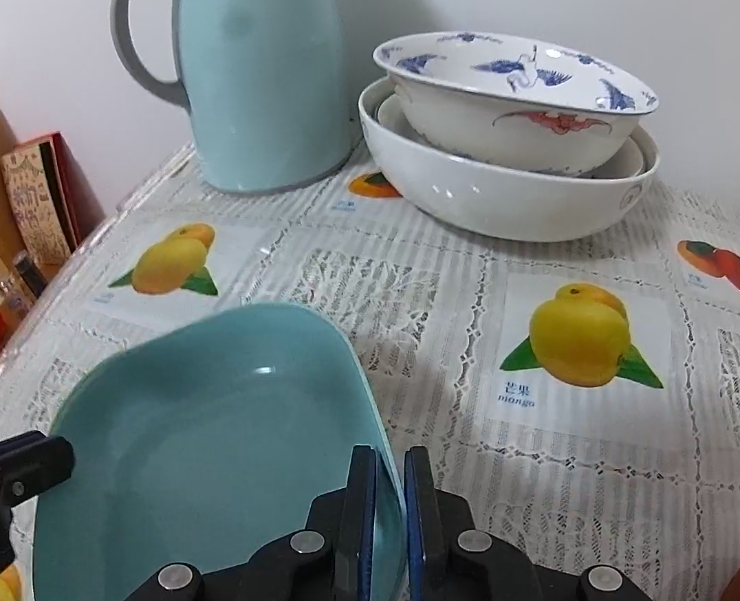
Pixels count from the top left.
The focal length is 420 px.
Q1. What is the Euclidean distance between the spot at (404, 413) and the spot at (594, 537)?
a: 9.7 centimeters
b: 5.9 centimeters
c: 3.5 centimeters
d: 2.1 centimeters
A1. a: 9.7 centimeters

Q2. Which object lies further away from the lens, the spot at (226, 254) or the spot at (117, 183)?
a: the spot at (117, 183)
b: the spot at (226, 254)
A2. a: the spot at (117, 183)

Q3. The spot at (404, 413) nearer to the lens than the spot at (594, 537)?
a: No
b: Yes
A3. a: No

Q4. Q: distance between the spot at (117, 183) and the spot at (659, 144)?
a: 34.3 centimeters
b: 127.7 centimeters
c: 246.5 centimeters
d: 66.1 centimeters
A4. d: 66.1 centimeters

